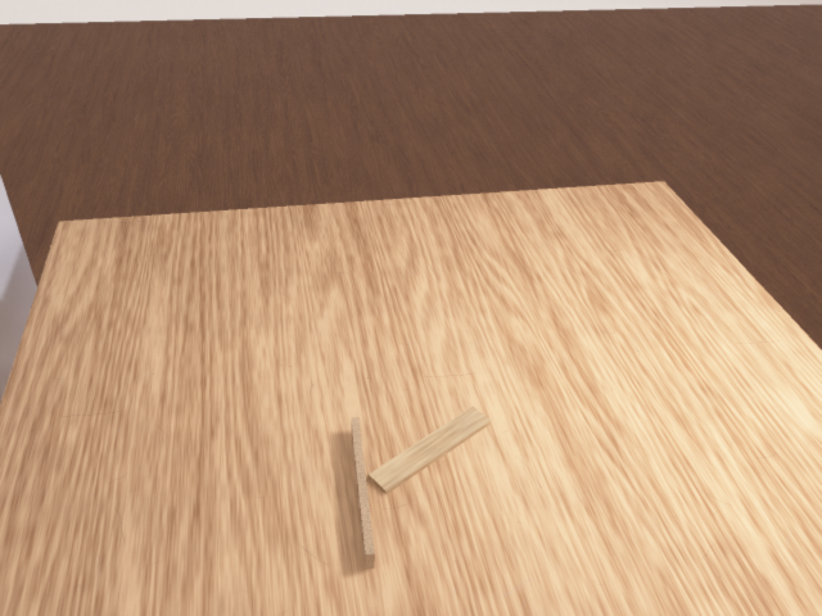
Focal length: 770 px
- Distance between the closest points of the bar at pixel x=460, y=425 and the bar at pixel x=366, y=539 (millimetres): 4
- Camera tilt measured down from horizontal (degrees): 38
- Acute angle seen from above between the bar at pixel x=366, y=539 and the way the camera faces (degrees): 9
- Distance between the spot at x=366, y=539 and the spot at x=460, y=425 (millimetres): 184
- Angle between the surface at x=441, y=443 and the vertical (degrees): 89
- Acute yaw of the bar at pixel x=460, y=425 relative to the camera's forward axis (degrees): 47
